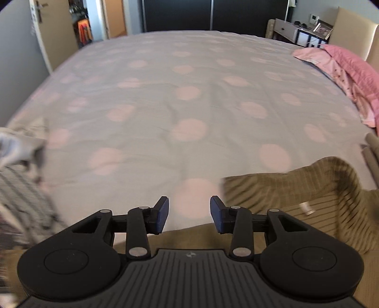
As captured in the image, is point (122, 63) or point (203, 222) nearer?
point (203, 222)

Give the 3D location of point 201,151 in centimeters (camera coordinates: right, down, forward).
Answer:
(1.6, -1.3, 30.7)

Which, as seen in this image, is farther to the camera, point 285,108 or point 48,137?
point 285,108

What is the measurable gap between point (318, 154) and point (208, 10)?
1820 mm

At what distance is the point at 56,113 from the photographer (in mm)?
385

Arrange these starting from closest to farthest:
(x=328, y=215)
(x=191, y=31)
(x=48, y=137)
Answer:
(x=328, y=215), (x=48, y=137), (x=191, y=31)

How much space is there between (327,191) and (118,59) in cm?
78.4

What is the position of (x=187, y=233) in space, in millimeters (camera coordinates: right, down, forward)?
(-6, 98, 216)

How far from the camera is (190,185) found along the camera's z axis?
0.27 metres

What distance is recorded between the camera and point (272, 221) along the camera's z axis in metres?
0.08

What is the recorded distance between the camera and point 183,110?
1.230 feet

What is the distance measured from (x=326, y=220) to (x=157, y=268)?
28.8cm

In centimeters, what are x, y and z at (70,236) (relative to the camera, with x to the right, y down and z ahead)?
(-5.5, 3.5, 5.9)

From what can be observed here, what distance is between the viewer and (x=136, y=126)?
0.34 m

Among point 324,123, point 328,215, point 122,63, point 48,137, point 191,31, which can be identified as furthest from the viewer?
point 191,31

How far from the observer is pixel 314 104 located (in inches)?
17.25

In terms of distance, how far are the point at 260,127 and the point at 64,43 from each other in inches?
81.23

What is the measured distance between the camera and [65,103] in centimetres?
41.0

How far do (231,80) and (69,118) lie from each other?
45.9 centimetres

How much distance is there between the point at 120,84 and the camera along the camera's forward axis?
45.1cm

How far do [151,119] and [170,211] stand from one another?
0.20 meters

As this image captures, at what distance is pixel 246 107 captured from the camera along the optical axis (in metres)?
0.39

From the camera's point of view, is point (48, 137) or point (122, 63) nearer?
point (48, 137)
